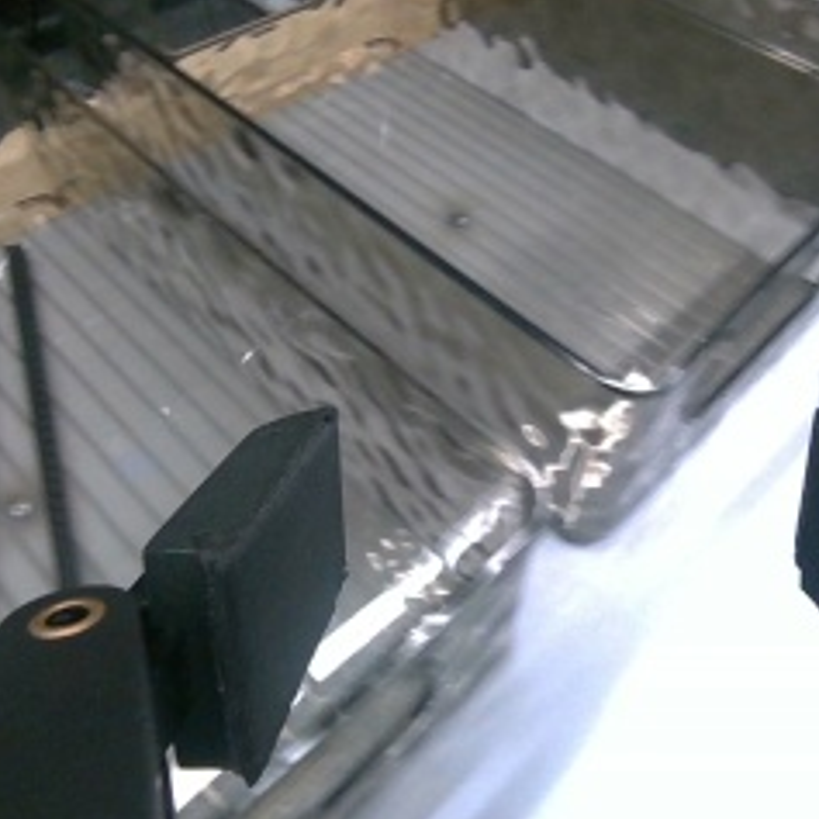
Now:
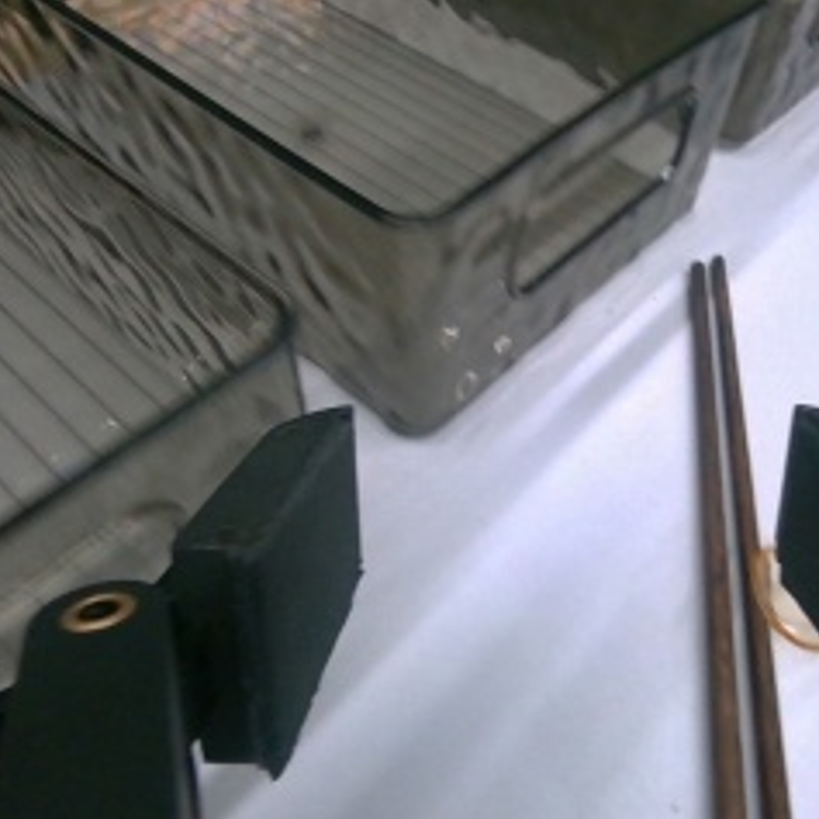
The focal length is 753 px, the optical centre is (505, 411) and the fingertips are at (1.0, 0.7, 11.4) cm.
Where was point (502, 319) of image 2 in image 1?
[674, 440]
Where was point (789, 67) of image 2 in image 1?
out of view
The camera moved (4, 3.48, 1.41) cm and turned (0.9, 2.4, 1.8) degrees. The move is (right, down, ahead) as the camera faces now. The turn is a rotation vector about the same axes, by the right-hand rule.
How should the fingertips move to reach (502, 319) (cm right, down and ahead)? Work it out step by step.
Match in image 1: (674, 440)
Lens distortion: small
Without the rotation = (674, 440) rotated by (-0.9, -2.4, -1.8) degrees = (642, 447)
Parallax in x = 642 - 502 = 140 px
Pixels from centre = 642 - 505 = 137 px
Depth = (focal length * move right - pixels from centre * move ahead) / parallax = (753 * 4 - 137 * 1.41) / 140 = (3012 - 193.17) / 140 = 2818.83 / 140 = 20.1 cm
Right of the camera = (x - centre x) * depth / focal length = (502 - 505) * 20.1 / 753 = -0.1 cm
Down from the camera = (y - centre y) * depth / focal length = (319 - 411) * 20.1 / 753 = -2.5 cm
Offset = (right, down, depth) - fingertips = (-0.1, -2.5, 20.1) - (1.0, 0.7, 11.4) = (-1.1, -3.2, 8.7) cm
Is that point where the fingertips would close? no
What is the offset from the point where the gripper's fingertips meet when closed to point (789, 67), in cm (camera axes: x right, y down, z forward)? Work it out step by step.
Match in image 1: out of view, so can't triangulate
Depth by eye ~ 29.0 cm
Right of the camera ~ 11.1 cm
Down from the camera ~ -13.4 cm
Offset = (right, down, depth) - fingertips = (11.1, -13.4, 29.0) - (1.0, 0.7, 11.4) = (10.1, -14.1, 17.6) cm
Is that point where the fingertips would close? no
